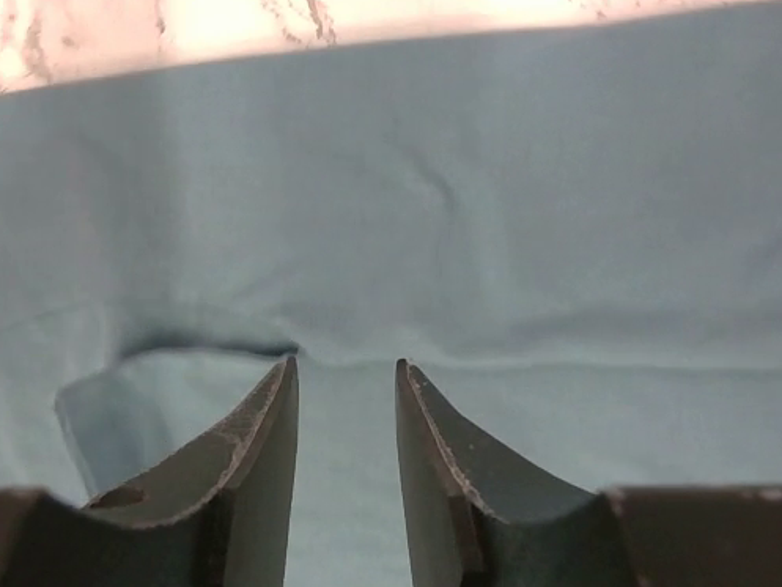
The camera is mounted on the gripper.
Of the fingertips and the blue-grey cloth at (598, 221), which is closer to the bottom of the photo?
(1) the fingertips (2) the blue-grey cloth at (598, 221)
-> 1
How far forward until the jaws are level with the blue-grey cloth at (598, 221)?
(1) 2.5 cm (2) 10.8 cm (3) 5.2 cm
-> 2
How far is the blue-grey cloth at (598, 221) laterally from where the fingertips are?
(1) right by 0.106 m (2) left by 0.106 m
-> 1
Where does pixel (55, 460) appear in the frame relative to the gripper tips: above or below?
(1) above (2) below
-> 2
